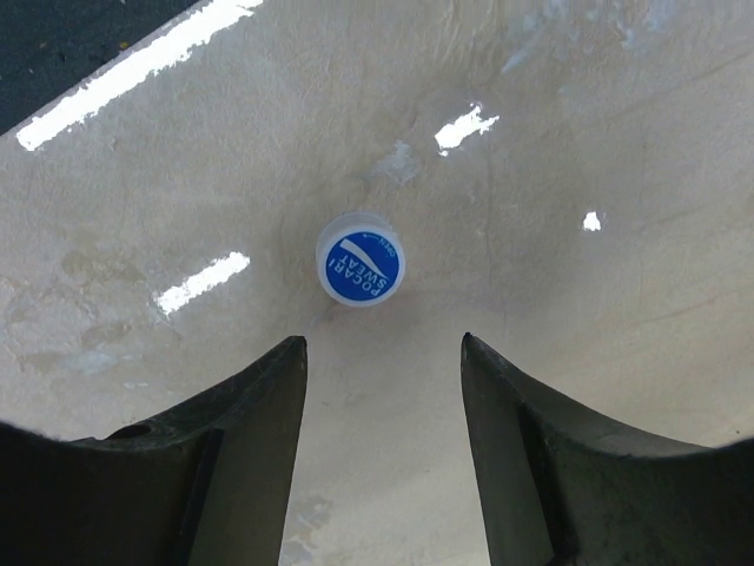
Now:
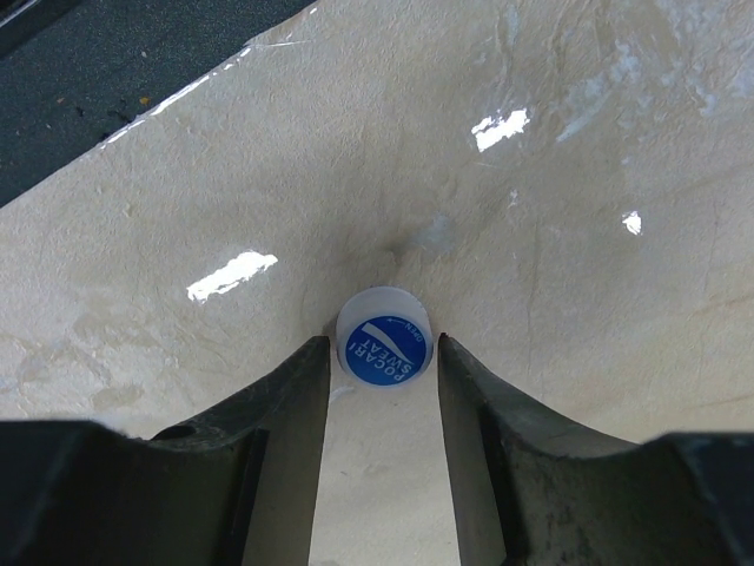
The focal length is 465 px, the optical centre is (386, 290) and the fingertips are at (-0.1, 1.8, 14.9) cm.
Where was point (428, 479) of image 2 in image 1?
[405, 405]
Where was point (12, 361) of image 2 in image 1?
[1, 301]
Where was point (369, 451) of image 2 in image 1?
[348, 378]
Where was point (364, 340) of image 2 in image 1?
[342, 255]
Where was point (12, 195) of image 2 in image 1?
out of view
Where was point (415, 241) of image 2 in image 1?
[381, 168]
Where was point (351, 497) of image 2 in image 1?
[333, 428]
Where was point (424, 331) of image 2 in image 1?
[397, 248]
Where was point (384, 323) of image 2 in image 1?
[360, 239]
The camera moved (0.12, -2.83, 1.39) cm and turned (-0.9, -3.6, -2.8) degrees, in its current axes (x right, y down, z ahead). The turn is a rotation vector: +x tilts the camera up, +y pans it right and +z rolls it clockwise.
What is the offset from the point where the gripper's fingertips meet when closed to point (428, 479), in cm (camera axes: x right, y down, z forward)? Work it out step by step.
In image 1: (405, 405)
Lens distortion: small
Corrected for the turn = (405, 405) rotated by (0.9, 3.6, 2.8) degrees = (429, 399)
Parallax in y = 399 − 479 = -80 px
Pixels from centre = 399 − 290 = 109 px
Depth = (focal length × move down − pixels from centre × move ahead) / parallax = (465 × (-2.83) − 109 × 1.39) / (-80) = (-1315.95 − 151.51) / (-80) = -1467.46 / (-80) = 18.3 cm
Right of the camera = (x − centre x) × depth / focal length = (428 − 386) × 18.3 / 465 = 1.7 cm
Down from the camera = (y − centre y) × depth / focal length = (479 − 290) × 18.3 / 465 = 7.4 cm
Offset = (right, down, depth) − fingertips = (1.7, 7.4, 18.3) − (-0.1, 1.8, 14.9) = (1.8, 5.6, 3.4) cm
Between the fingers? no
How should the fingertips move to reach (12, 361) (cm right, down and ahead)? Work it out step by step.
In image 1: (1, 301)
Lens distortion: small
Corrected for the turn = (1, 301) rotated by (0.9, 3.6, 2.8) degrees = (48, 276)
Parallax in y = 276 − 361 = -85 px
Pixels from centre = 276 − 290 = -14 px
Depth = (focal length × move down − pixels from centre × move ahead) / parallax = (465 × (-2.83) − (-14) × 1.39) / (-85) = (-1315.95 − (-19.46)) / (-85) = -1296.49 / (-85) = 15.3 cm
Right of the camera ≈ -12.5 cm
Down from the camera ≈ 2.4 cm
Offset = (right, down, depth) − fingertips = (-12.5, 2.4, 15.3) − (-0.1, 1.8, 14.9) = (-12.4, 0.6, 0.4) cm
Between the fingers? no
